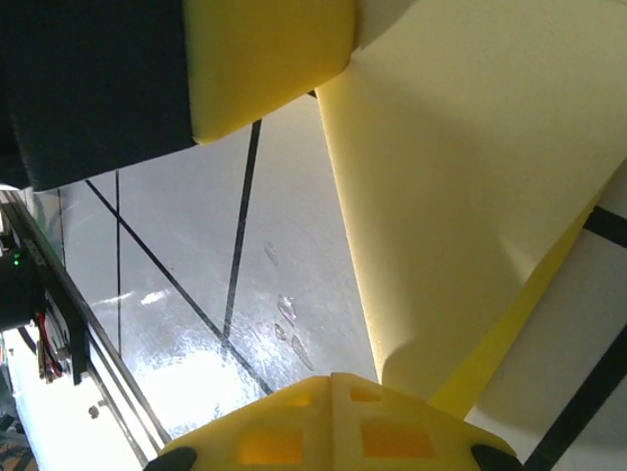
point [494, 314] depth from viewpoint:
8.3 cm
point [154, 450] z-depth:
26.3 cm
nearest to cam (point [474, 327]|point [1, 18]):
point [1, 18]
